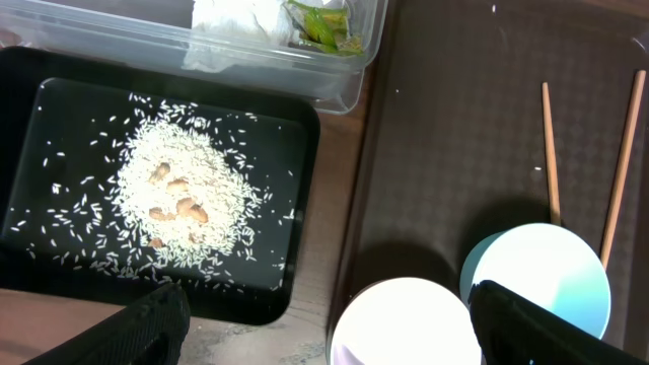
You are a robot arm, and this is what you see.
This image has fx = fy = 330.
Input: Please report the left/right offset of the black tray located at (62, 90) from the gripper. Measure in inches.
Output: Left by 9.6in.
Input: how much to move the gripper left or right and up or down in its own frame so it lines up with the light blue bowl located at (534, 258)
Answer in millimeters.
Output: Right by 192mm, then down by 122mm.
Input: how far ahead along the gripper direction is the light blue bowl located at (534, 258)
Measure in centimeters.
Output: Around 16.9cm.
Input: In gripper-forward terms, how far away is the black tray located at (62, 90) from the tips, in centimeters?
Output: Around 23.7cm.
